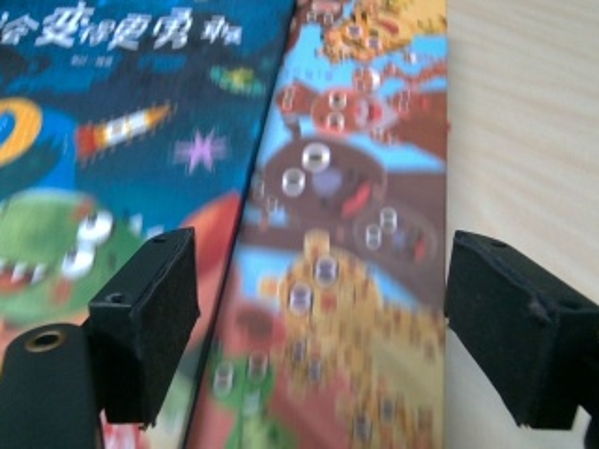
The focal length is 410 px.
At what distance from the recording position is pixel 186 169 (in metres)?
0.16

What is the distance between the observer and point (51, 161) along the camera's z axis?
162 mm

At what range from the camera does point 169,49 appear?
0.671ft

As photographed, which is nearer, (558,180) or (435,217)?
(435,217)

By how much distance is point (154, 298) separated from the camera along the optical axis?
0.07 meters

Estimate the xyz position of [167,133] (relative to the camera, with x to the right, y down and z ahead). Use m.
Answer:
(-0.056, -0.039, 0.171)

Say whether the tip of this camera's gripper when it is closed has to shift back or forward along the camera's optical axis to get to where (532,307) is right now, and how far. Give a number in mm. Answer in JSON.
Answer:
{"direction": "back", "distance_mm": 43}

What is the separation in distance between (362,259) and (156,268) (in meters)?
0.09

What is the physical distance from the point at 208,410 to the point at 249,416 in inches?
0.48

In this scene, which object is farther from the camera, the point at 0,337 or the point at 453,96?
the point at 453,96

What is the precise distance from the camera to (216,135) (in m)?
0.17

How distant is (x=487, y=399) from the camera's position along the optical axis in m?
0.14

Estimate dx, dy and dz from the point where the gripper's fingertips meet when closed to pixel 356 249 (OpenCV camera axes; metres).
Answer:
(0.016, 0.003, 0.034)

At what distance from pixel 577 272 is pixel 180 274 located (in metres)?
0.16

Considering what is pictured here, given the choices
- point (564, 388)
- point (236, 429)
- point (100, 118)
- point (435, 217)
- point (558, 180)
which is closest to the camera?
point (564, 388)

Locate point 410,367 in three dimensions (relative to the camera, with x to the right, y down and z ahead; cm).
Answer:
(3.3, 4.3, 12.4)

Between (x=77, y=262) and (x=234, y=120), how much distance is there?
8.6 cm

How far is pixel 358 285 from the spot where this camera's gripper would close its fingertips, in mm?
34

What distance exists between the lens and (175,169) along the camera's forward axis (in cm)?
16.1

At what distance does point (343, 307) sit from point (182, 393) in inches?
2.22

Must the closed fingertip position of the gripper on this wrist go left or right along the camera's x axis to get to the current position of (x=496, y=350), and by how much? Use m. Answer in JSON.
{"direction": "right", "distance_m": 0.034}

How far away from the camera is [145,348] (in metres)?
0.07

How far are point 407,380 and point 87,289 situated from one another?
106 mm

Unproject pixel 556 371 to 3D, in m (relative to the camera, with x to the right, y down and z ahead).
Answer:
(0.041, 0.024, 0.067)

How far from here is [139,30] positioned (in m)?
0.21

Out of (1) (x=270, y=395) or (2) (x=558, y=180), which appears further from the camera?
(2) (x=558, y=180)

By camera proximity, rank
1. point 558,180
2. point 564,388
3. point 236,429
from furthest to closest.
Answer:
point 558,180
point 236,429
point 564,388
